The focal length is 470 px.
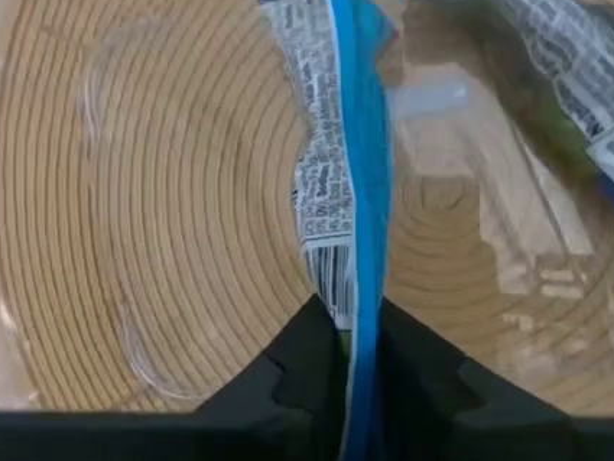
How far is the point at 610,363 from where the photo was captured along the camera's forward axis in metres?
0.136

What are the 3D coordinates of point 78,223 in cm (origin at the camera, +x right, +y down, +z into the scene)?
(-9.0, -0.3, 18.3)

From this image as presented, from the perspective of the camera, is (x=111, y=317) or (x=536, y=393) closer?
(x=536, y=393)

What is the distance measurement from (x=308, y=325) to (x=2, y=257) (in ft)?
0.556

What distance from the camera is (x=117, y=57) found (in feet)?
0.581

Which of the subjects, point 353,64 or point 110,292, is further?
point 110,292

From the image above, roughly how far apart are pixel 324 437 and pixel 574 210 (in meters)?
0.110

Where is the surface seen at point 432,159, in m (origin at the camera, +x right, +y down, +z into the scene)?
(0.040, -0.022, 0.148)

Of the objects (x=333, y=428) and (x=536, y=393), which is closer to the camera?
(x=333, y=428)

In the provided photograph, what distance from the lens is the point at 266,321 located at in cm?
16.3

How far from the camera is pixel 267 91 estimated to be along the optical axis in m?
0.162

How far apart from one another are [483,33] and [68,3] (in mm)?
155

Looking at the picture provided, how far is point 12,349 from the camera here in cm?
19.4

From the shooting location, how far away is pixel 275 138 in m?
0.162

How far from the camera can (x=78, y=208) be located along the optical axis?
18.3 cm

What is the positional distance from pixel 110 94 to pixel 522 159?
0.486 ft

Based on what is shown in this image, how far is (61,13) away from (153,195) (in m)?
0.083

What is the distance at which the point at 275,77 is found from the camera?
0.529ft

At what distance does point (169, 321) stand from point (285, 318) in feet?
0.148

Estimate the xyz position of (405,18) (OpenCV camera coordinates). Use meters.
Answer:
(0.031, -0.067, 0.149)

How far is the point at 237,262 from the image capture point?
0.543 feet

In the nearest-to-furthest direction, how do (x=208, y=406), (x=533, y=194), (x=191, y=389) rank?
(x=208, y=406)
(x=533, y=194)
(x=191, y=389)

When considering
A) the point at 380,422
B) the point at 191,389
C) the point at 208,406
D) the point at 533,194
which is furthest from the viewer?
the point at 191,389
